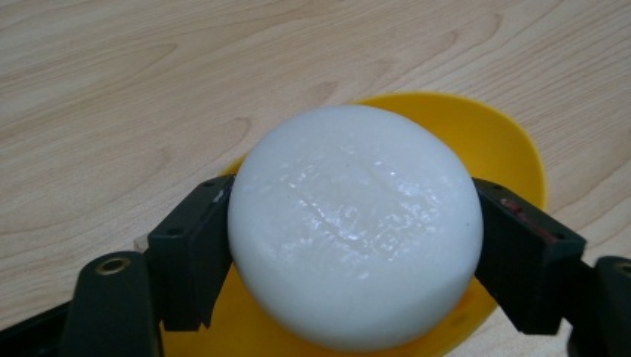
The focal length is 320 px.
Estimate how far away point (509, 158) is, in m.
0.109
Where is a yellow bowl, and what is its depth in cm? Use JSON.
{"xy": [491, 145], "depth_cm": 11.2}
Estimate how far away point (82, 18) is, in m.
0.183
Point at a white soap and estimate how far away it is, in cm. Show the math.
Pixel: (356, 216)
Edge pixels: (268, 313), (440, 141)
Span in pixels = √((440 − 268)² + (313 − 141)²) = 243 px
True span ≈ 5.9 cm
Depth = focal length × true span ÷ span in pixels = 320 × 5.9 ÷ 243 = 7.8 cm
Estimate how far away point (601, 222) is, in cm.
15.4
